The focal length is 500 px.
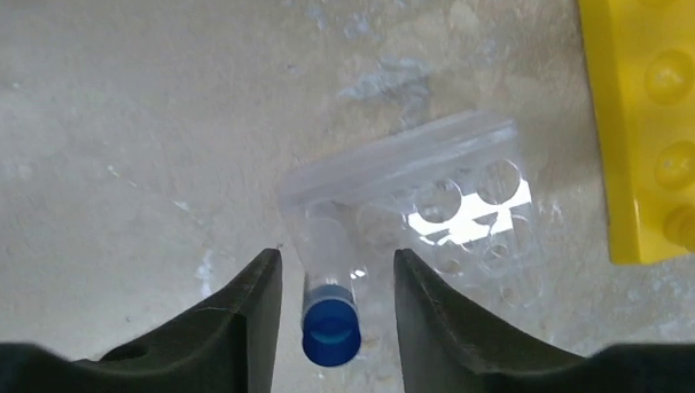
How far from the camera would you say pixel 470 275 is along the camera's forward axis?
19.8cm

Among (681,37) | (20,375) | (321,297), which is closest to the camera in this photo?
(20,375)

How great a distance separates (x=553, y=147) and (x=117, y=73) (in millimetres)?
159

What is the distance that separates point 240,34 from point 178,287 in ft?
0.319

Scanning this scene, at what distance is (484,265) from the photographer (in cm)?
19.7

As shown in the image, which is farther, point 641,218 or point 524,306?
point 524,306

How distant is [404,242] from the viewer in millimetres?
193

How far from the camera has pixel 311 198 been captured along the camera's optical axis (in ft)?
0.610

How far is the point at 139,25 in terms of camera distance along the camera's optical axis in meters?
0.167

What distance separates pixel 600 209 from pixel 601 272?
2.7cm

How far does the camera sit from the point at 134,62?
0.558 ft

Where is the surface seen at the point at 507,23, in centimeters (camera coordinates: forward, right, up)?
(17.4, 5.6, 6.0)

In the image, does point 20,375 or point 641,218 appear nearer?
point 20,375

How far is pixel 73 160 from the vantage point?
0.177 metres

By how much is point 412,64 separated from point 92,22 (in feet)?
0.358

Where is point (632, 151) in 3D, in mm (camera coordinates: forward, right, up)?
(174, 99, 16)

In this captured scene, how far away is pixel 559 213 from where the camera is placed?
0.635ft

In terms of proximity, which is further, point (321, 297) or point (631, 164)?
point (631, 164)

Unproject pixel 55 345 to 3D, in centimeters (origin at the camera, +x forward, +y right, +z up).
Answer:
(19.5, -11.7, -6.0)

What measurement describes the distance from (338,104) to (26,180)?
116 mm

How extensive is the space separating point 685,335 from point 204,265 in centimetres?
20.4

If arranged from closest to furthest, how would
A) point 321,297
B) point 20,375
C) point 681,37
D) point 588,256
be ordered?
point 20,375, point 321,297, point 681,37, point 588,256

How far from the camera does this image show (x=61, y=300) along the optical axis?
190 mm
